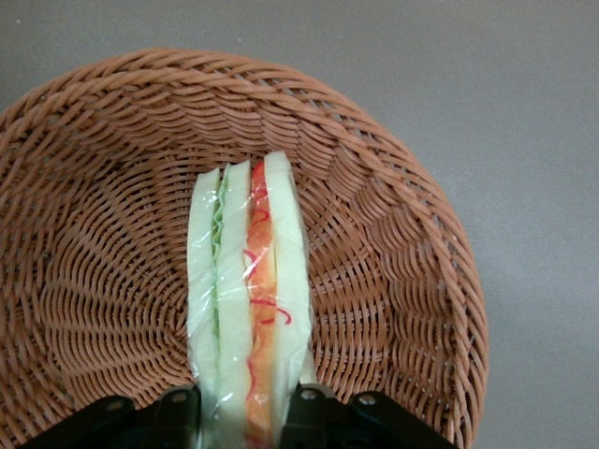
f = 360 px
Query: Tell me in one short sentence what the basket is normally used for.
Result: It is normally used for holding or carrying things.
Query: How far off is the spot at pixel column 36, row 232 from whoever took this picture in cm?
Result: ~21.1 centimetres
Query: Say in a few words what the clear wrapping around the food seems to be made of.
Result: Thin transparent plastic
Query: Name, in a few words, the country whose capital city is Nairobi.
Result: Kenya
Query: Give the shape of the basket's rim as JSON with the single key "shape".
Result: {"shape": "round"}
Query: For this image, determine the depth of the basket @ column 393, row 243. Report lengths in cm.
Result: ~19.1 centimetres
